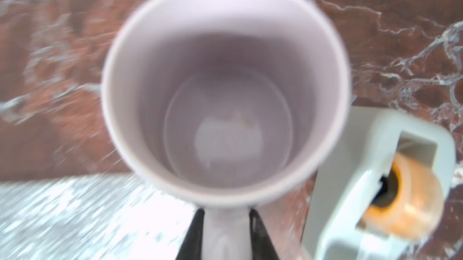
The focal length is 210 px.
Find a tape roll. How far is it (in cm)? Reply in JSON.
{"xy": [404, 213], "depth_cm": 11.7}
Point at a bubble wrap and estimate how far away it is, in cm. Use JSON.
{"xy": [96, 228], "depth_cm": 17.6}
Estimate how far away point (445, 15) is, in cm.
17.9
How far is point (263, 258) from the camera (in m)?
0.066
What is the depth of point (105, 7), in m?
0.189
